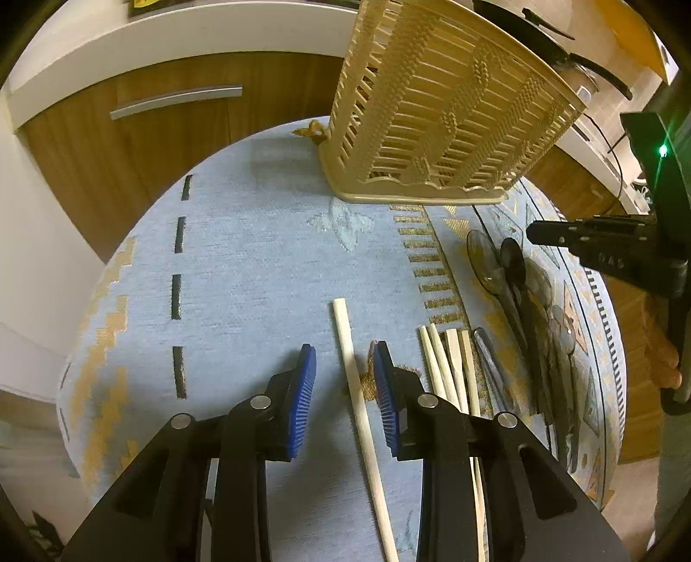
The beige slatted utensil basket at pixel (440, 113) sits 11.6 centimeters from the camera.
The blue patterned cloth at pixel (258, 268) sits 14.2 centimeters from the camera.
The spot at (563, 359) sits 17.2 centimeters from the camera.
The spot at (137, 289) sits 11.7 centimeters from the camera.
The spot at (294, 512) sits 9.3 centimeters from the camera.
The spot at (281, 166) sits 17.8 centimeters from the camera.
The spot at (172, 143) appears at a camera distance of 21.3 centimeters.
